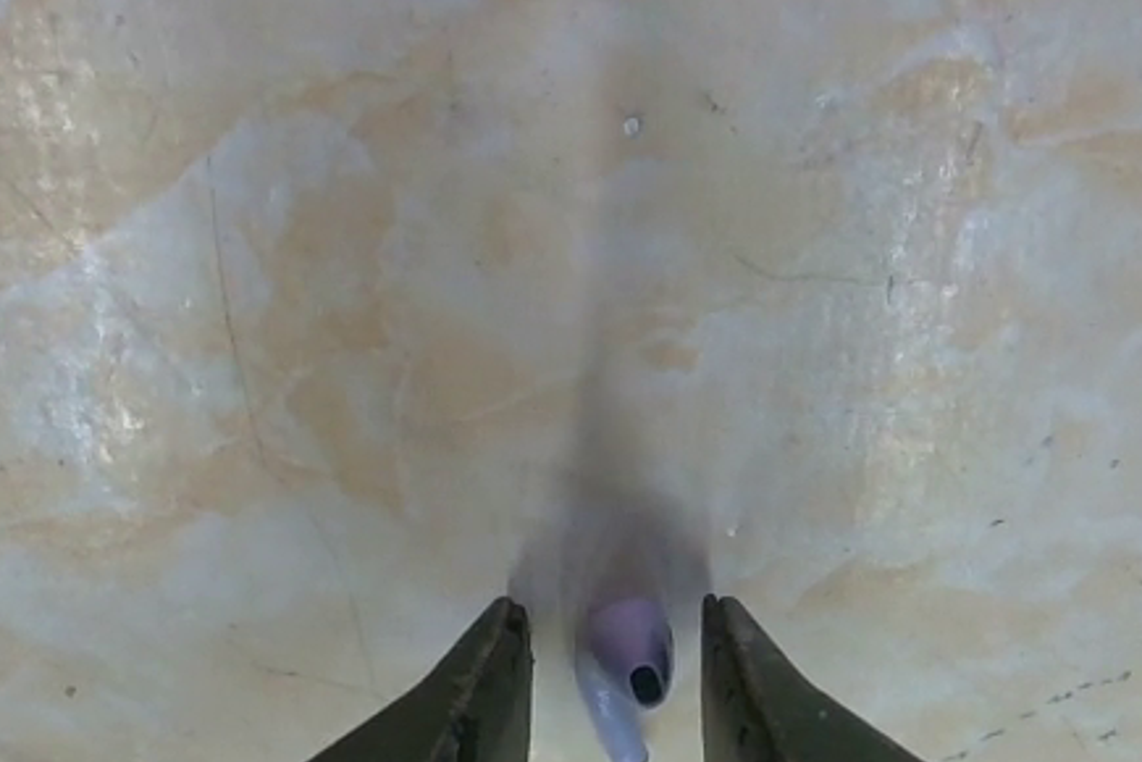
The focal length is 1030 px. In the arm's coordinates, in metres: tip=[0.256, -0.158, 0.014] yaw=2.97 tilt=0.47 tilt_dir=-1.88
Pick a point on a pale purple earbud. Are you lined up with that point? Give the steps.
Pale purple earbud: at (623, 684)
Spot straight below the gripper: (618, 625)
Offset right in the image ≈ 0.000 m
Offset up in the image ≈ -0.007 m
Image right, in the arm's axes = (cos(yaw), sin(yaw)) = (cos(2.97), sin(2.97)) = (-0.985, 0.171)
Image up, in the arm's axes = (-sin(yaw), cos(yaw)) = (-0.171, -0.985)
Move = offset right * image right + offset up * image up = 0.000 * (-0.985, 0.171) + (-0.007) * (-0.171, -0.985) = (0.001, 0.007) m
Target = tip + move = (0.256, -0.158) + (0.001, 0.007) = (0.257, -0.151) m
Length of the move = sqrt(0.001^2 + 0.007^2) = 0.007 m
Lined up (within 0.02 m)? 0.007 < 0.02, so yes
